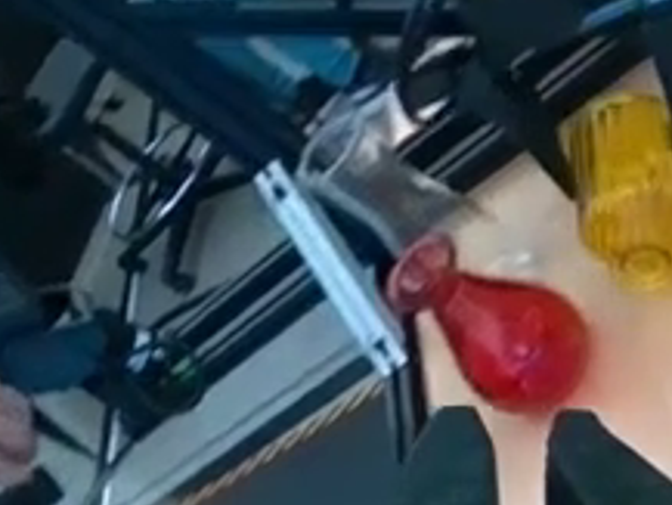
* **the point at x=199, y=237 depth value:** 304cm
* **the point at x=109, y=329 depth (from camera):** 79cm
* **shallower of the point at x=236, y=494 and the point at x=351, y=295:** the point at x=351, y=295
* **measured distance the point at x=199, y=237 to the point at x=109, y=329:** 227cm
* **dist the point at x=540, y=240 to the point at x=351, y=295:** 13cm
